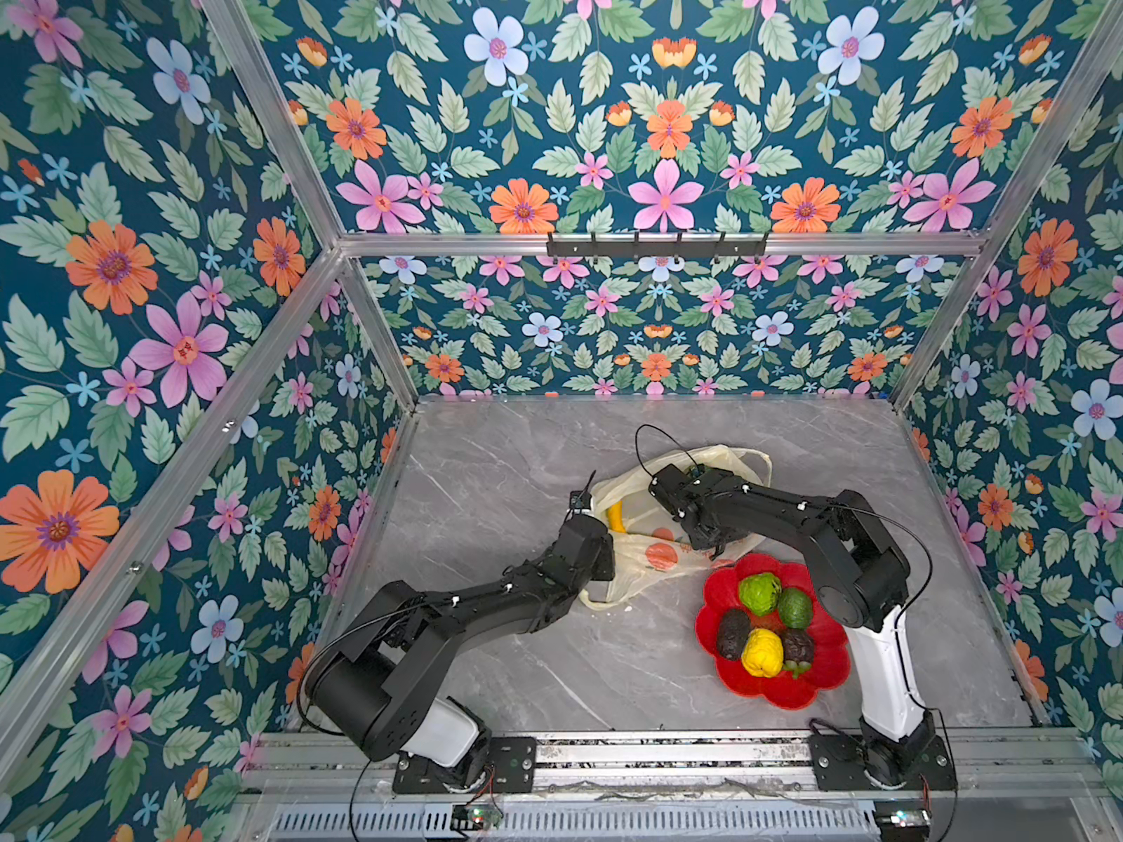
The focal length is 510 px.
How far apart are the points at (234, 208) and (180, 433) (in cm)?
33.3
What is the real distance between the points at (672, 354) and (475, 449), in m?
0.491
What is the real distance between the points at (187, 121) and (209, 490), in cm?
47.8
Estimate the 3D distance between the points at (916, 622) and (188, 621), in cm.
110.1
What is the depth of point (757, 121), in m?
0.802
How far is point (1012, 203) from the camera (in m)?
0.882
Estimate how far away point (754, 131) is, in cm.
81.4
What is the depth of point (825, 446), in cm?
115.1
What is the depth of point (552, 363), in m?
1.198
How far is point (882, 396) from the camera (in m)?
1.257
